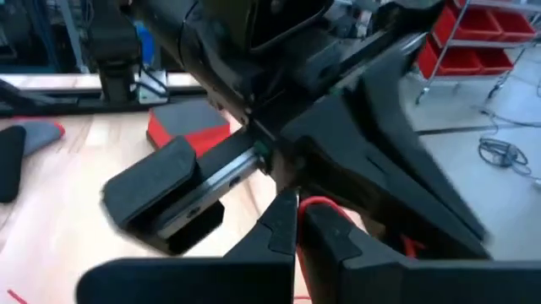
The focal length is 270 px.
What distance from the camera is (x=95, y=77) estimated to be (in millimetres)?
586

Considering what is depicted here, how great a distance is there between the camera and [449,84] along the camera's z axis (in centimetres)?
311.4

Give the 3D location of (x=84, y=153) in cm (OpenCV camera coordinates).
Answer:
(-27.7, 0.0, 40.2)

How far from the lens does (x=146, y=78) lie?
1.773 feet

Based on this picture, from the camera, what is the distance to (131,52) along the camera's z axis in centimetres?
44.3

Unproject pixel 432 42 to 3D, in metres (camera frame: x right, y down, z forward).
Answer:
(1.521, -1.051, 2.568)

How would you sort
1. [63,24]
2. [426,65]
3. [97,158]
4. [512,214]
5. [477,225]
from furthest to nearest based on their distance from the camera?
[426,65] > [63,24] > [512,214] > [97,158] > [477,225]

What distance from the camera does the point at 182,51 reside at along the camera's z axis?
0.145m

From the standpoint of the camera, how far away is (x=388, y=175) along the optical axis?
0.102 meters

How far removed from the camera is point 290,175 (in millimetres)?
109

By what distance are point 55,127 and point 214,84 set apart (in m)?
0.411

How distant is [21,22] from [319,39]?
2.574m

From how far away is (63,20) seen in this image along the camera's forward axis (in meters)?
1.966

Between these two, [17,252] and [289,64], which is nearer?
[289,64]

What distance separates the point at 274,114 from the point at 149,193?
0.175ft

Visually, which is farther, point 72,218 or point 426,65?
point 426,65

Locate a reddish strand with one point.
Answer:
[324,198]
